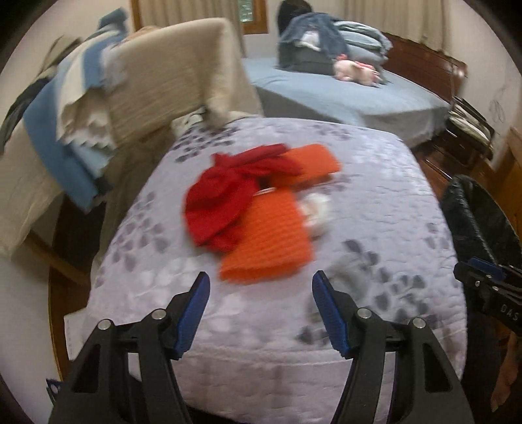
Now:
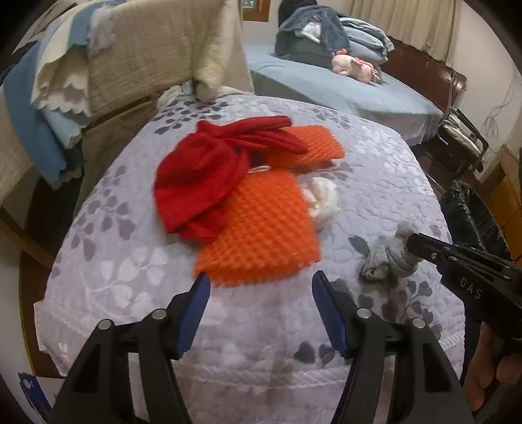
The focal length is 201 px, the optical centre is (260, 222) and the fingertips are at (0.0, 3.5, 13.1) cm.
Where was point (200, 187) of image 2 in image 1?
[219, 210]
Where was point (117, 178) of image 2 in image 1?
[149, 203]
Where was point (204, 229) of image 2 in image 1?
[224, 241]
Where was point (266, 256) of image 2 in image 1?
[271, 259]
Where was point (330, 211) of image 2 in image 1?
[323, 221]
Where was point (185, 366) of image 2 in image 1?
[211, 348]
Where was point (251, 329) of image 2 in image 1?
[262, 317]
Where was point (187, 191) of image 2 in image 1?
[209, 214]
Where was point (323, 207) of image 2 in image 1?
[317, 218]
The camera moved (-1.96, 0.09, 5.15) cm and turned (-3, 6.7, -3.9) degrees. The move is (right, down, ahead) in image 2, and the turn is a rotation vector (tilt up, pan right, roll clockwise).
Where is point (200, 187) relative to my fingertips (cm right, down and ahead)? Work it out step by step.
Match in image 1: (219, 210)
Lens distortion: small
Without the rotation = (219, 210) rotated by (3, -6.7, 3.9) degrees = (195, 195)
Disparity in y = 195 − 187 = 8 px, too small to triangulate
Depth by eye ≈ 17.6 cm
Right of the camera ≈ -5.5 cm
Down from the camera ≈ -3.2 cm
Offset = (right, down, depth) − fingertips = (-5.5, -3.2, 17.6) − (0.0, 3.5, 13.1) = (-5.5, -6.7, 4.5) cm
If I closed now, would that point be between the fingertips? no
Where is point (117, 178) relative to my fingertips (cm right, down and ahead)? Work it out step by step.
Match in image 1: (149, 203)
Lens distortion: too large to triangulate
Depth by eye ≈ 23.3 cm
Right of the camera ≈ -20.9 cm
Down from the camera ≈ -6.4 cm
Offset = (right, down, depth) − fingertips = (-20.9, -6.4, 23.3) − (0.0, 3.5, 13.1) = (-20.9, -9.9, 10.2) cm
If I closed now, would that point be between the fingertips? no
